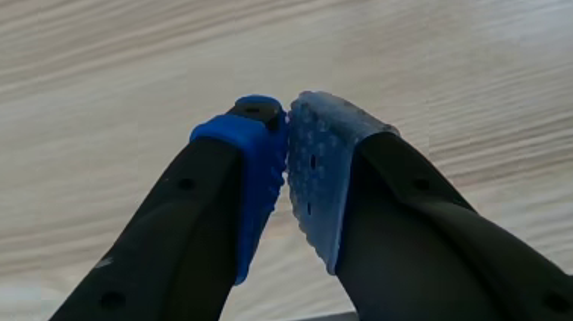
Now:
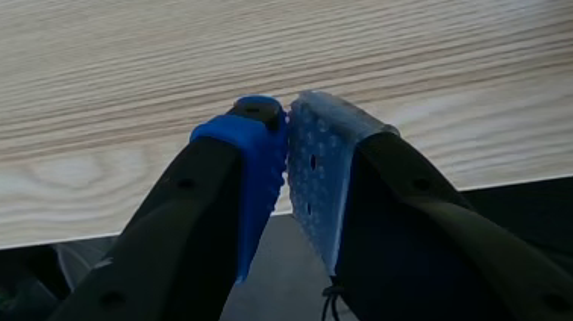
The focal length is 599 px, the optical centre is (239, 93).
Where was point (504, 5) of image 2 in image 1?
[513, 102]
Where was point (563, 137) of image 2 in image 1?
out of view
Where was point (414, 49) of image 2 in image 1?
[430, 147]
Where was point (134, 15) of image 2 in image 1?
[157, 122]
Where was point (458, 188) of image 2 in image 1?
hidden
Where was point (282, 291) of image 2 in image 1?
out of view
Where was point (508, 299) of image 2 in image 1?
on the gripper
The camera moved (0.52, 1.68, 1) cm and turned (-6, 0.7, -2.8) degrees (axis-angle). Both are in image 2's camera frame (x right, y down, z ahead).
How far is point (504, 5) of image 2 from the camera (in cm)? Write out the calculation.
Match in image 1: (513, 102)
Lens distortion: small
Without the rotation = (513, 102) rotated by (6, -0.7, 2.8) degrees = (506, 52)
Disparity in y = 52 − 5 = 47 px
Pixels from centre = 52 − 93 = -41 px
Depth = (focal length × move down − pixels from centre × move ahead) / disparity = (599 × 1.68 − (-41) × 1) / 47 = (1006.32 − (-41)) / 47 = 1047.32 / 47 = 22.3 cm
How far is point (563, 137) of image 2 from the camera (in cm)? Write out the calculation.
Match in image 1: out of view, so can't triangulate
Estimated depth ≈ 20.3 cm
